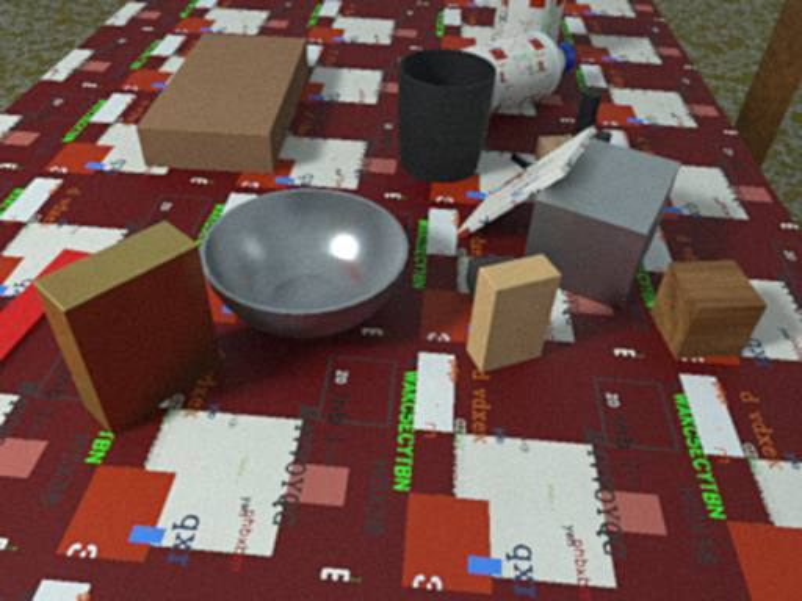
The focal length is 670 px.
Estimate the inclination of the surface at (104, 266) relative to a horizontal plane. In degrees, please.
~0°
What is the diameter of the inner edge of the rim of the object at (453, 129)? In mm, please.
~78 mm
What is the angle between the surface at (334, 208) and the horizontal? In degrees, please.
~74°
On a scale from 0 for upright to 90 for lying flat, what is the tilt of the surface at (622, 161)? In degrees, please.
~90°
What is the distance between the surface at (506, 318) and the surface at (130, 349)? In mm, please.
~210 mm
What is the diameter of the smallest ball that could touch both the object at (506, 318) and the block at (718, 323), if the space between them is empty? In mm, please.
~90 mm
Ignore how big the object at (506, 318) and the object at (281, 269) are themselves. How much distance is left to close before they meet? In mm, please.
~49 mm
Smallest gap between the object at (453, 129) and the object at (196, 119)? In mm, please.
~107 mm
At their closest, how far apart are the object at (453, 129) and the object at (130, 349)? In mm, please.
~252 mm
